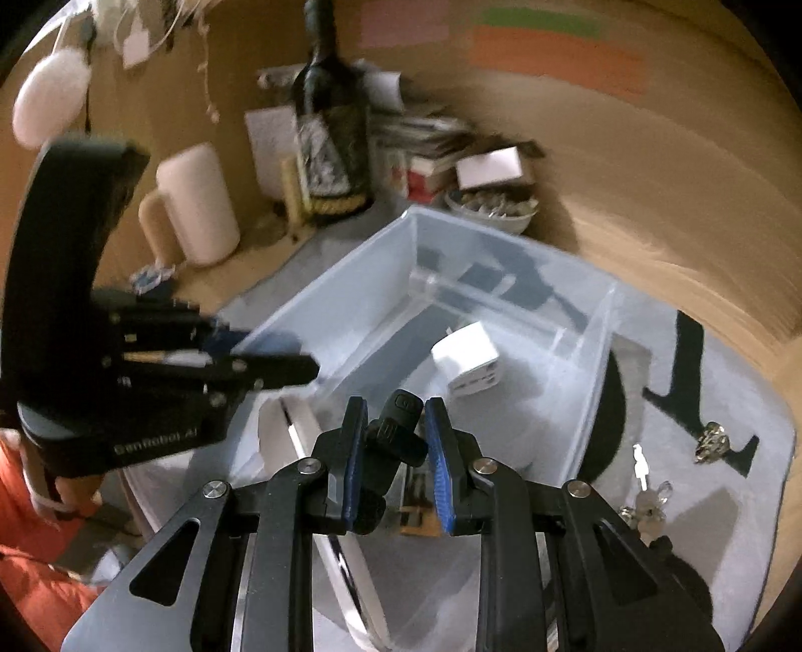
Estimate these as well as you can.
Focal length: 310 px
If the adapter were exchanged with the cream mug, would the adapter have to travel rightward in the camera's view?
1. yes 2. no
2. no
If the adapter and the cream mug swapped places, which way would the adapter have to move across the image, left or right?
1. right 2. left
2. left
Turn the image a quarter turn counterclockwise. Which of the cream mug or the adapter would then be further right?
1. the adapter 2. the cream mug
1. the adapter
